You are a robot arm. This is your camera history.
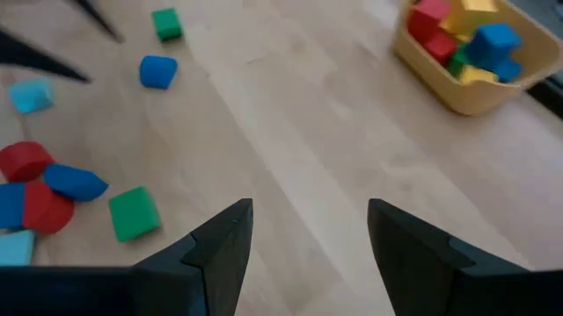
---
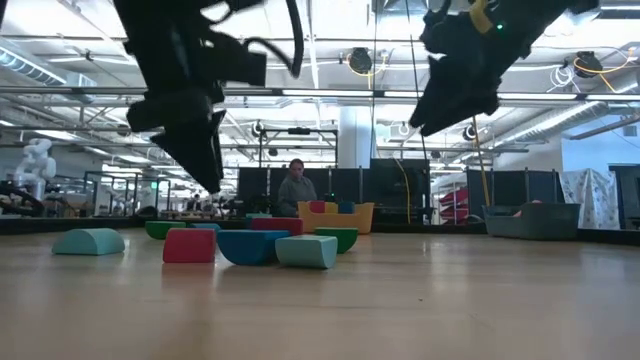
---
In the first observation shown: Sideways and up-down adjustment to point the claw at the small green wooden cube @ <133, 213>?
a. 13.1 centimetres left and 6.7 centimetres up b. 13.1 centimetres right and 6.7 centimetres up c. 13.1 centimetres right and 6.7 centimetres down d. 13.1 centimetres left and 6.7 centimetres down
d
